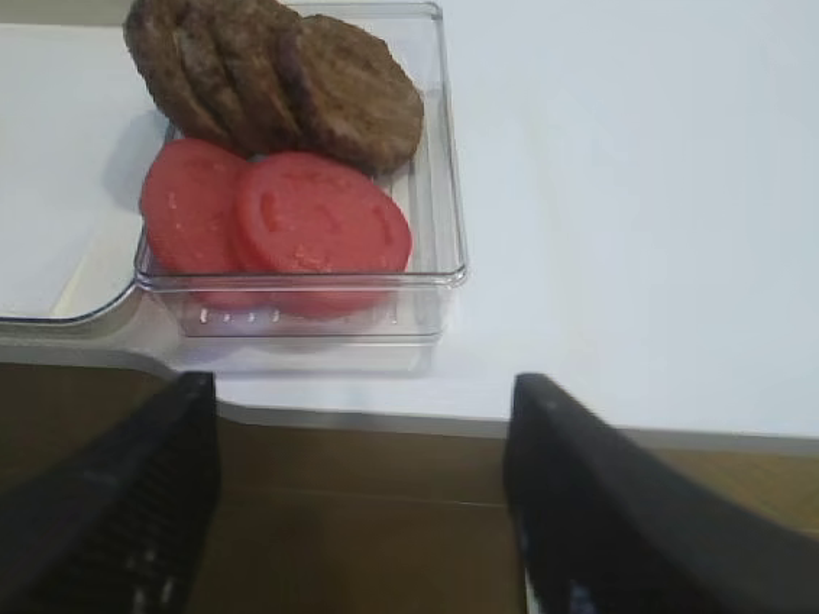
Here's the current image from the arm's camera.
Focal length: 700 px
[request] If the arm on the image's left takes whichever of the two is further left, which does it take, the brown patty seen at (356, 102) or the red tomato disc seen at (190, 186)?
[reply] the red tomato disc
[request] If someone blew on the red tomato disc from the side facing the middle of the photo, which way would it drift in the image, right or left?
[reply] left
